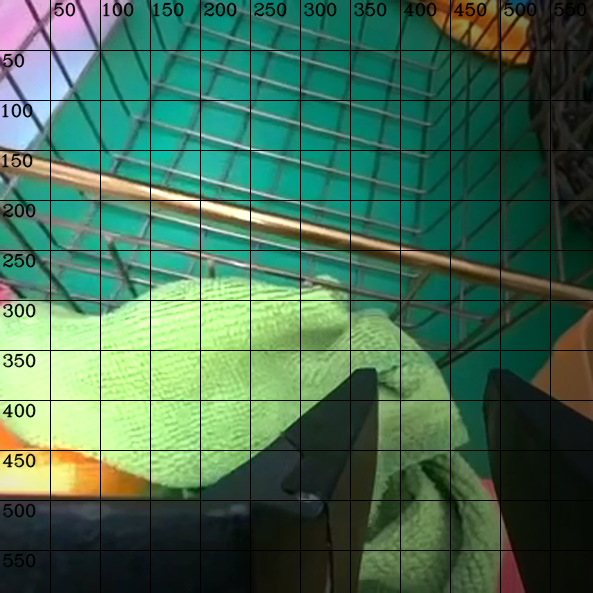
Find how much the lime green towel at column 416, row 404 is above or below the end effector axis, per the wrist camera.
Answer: 0.7 centimeters down.
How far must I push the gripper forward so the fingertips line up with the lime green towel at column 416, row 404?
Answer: 0.8 centimeters.
